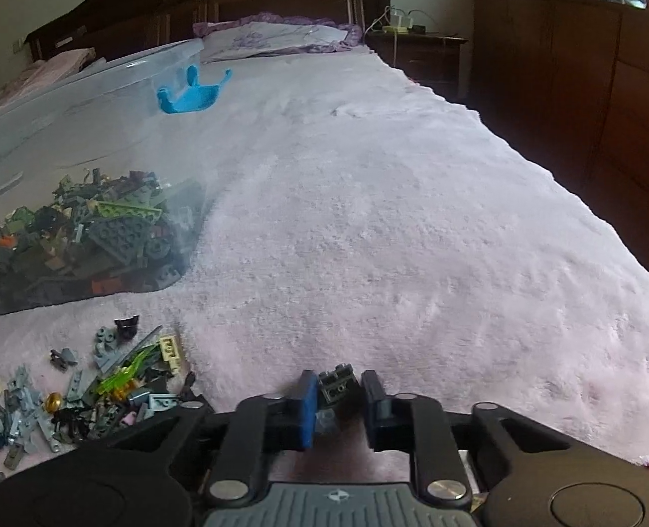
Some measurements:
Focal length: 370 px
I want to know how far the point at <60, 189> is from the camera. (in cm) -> The point at <60, 189> sits about 17.1 cm away.
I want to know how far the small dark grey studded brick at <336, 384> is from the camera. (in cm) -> The small dark grey studded brick at <336, 384> sits about 14.3 cm away.
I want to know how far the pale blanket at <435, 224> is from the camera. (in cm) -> The pale blanket at <435, 224> sits about 25.6 cm away.
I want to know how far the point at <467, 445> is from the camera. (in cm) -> The point at <467, 445> sits about 8.3 cm away.
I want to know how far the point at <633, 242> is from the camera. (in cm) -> The point at <633, 242> sits about 85.4 cm away.
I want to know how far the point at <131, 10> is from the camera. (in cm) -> The point at <131, 10> sits about 147.6 cm away.
